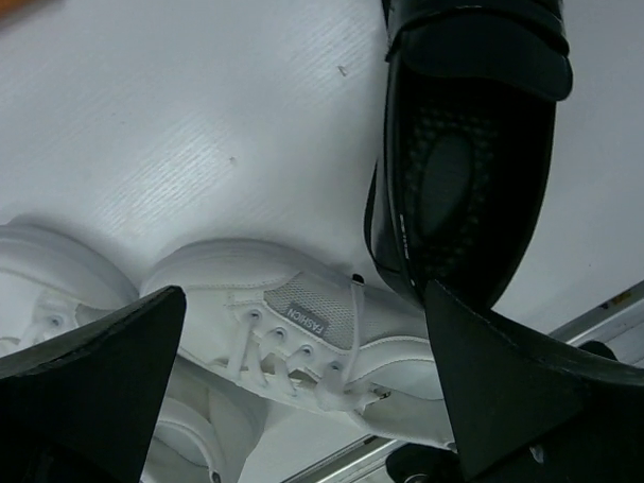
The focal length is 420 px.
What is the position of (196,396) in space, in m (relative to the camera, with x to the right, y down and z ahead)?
(-0.082, 0.101, 0.272)

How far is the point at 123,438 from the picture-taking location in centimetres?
10.3

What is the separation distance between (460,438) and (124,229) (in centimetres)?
25.9

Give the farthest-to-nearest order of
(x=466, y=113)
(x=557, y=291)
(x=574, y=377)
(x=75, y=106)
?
(x=557, y=291) → (x=75, y=106) → (x=466, y=113) → (x=574, y=377)

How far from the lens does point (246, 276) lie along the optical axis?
0.862 ft

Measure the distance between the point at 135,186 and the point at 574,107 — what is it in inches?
11.64

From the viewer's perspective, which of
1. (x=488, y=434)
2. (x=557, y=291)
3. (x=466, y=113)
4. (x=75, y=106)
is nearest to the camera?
(x=488, y=434)

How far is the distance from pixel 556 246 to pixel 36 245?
0.353m

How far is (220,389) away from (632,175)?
32.1 cm

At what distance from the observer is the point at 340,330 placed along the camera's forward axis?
251 mm

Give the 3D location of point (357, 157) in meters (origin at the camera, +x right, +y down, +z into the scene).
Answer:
(0.023, -0.056, 0.279)

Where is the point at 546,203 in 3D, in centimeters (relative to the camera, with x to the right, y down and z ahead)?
(15.5, -2.6, 28.8)

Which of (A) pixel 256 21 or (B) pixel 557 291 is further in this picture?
(B) pixel 557 291

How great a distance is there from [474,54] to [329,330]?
164 mm

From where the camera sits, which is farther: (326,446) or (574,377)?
(326,446)

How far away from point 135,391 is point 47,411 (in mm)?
36

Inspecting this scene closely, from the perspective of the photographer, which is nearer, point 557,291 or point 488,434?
point 488,434

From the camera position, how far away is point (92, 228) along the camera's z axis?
0.292m

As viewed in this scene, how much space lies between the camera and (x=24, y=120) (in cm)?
27.0

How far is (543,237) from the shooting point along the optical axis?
29.5cm

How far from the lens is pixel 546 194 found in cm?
28.6

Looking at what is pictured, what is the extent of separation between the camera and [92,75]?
0.263 meters

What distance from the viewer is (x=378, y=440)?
346 mm
